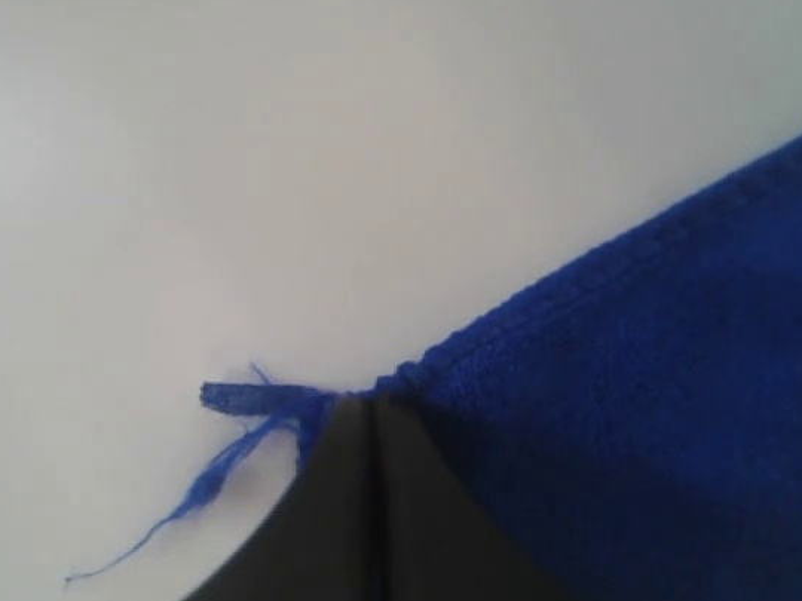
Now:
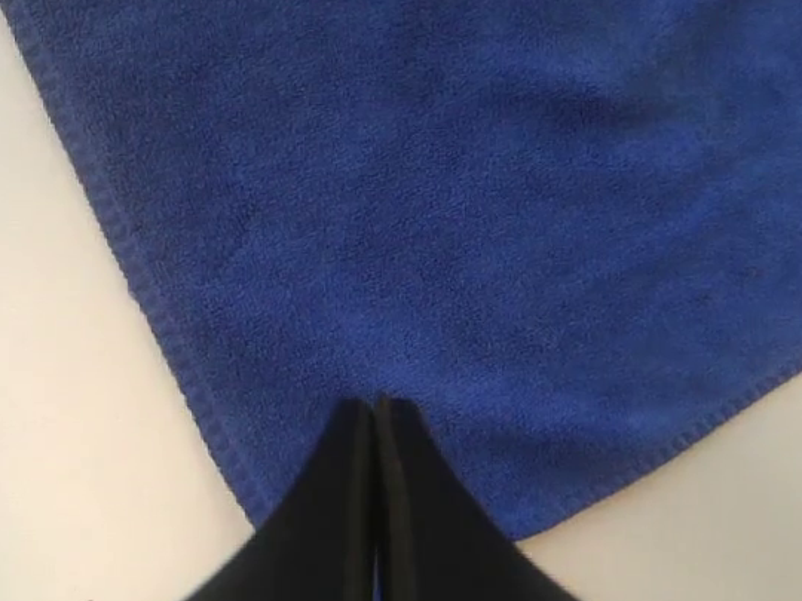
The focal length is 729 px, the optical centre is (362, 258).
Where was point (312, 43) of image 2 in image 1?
out of view
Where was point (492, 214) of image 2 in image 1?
out of view
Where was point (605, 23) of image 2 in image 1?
out of view
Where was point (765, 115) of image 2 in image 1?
out of view
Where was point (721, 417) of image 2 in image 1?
out of view
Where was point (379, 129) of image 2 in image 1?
out of view
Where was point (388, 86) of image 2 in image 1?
out of view
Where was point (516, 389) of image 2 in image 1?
out of view
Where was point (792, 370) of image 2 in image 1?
out of view
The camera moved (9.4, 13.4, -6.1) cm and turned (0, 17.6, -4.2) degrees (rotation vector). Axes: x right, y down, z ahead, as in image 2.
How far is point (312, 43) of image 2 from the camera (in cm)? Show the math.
Same point in image 1: out of view, so can't triangulate
Depth ≈ 21.1 cm
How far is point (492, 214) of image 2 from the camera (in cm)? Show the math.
Same point in image 1: out of view, so can't triangulate
Depth ≈ 22.0 cm
